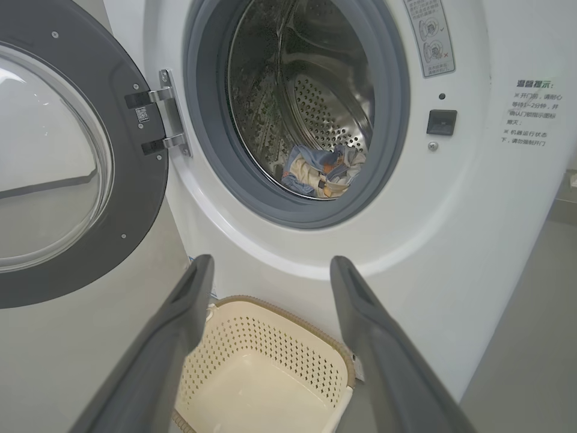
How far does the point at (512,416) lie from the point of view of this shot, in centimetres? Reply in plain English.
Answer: The distance from the camera to the point at (512,416) is 44.5 centimetres.
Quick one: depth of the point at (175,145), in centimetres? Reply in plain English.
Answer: The point at (175,145) has a depth from the camera of 46.9 centimetres.
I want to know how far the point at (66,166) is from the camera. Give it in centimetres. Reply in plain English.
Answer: The point at (66,166) is at a depth of 36.9 centimetres.
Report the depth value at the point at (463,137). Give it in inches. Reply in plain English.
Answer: From the viewpoint of this photo, the point at (463,137) is 10.2 inches away.
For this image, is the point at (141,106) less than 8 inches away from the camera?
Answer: no
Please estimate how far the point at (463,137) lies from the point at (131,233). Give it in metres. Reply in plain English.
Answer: The vector from the point at (463,137) to the point at (131,233) has a length of 0.473 metres.
